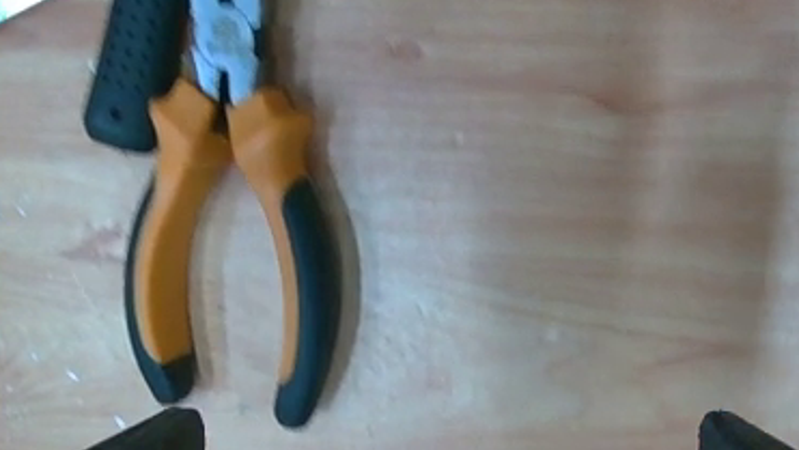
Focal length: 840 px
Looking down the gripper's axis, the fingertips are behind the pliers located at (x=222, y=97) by 104 millimetres.
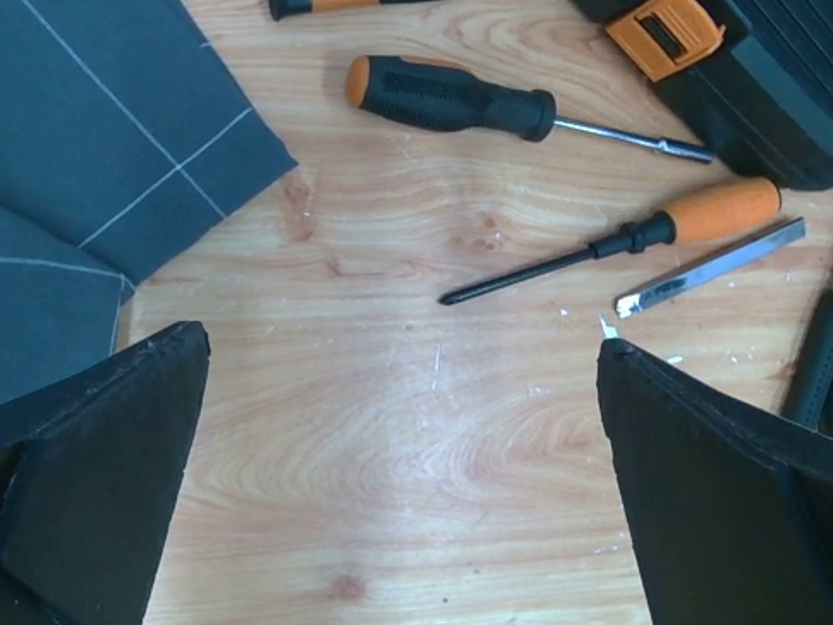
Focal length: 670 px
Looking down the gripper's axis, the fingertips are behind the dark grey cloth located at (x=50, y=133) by 120 millimetres.
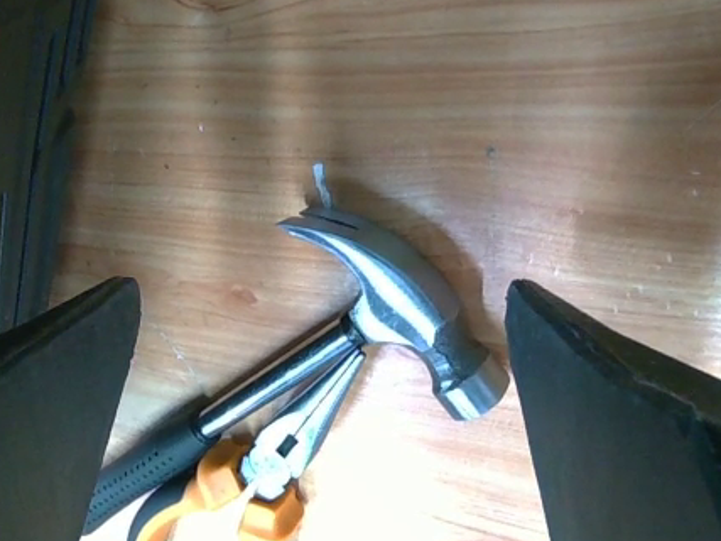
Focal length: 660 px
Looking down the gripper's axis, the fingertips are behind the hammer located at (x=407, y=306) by 11 millimetres.
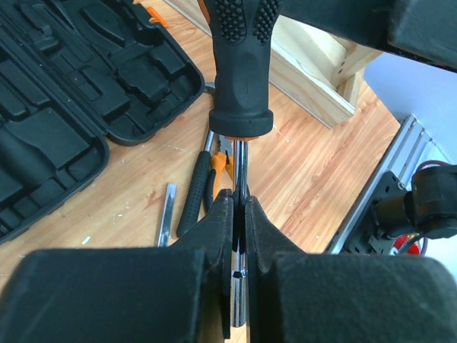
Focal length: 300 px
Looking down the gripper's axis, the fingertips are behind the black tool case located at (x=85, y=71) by 187 millimetres.
